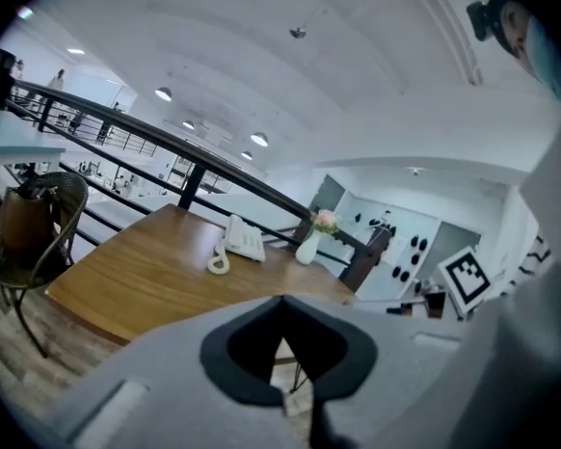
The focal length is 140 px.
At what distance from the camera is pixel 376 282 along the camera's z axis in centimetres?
357.4

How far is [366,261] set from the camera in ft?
5.668

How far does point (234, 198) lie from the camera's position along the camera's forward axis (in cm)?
258.1

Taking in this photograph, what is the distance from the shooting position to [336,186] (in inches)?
195.77

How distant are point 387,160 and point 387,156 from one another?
0.095 metres

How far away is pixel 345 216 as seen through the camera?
5.346 meters

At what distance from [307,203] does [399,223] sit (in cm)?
288.8

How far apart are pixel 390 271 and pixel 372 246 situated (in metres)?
2.666

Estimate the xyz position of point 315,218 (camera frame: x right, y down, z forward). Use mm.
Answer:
(234, -42, 952)

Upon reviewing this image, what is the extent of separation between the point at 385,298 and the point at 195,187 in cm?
467.0

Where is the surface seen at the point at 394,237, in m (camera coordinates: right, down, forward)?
(3.358, 0.372, 3.679)

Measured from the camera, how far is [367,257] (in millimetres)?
1719

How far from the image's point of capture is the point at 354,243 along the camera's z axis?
1371 mm

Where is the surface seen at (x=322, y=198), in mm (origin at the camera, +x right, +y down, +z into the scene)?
(1441, -878, 4876)

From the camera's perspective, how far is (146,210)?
731mm

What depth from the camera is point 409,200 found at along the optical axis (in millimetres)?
3531
